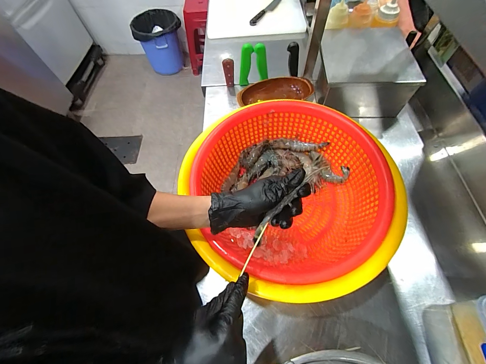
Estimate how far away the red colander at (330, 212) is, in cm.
49.1
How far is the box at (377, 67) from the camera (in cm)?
66.7
